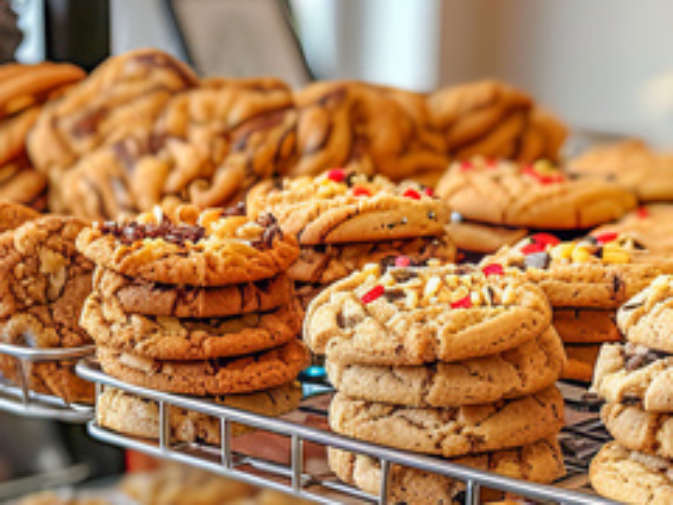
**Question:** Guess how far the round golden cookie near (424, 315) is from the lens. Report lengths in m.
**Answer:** Somewhere near 0.77 m.

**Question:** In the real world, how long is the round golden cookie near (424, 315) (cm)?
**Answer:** I'd guess 8 cm.

